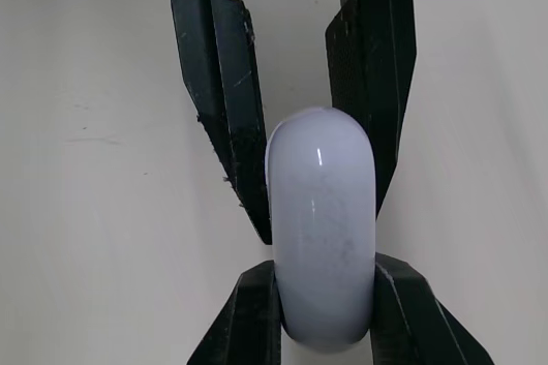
For a two-finger grasp, how wide is the white earbud seen at (320, 158)? In millimeters, please.
Probably around 20 millimeters.
Tell me the actual length of the white earbud seen at (320, 158). In millimeters, please.
About 49 millimeters.
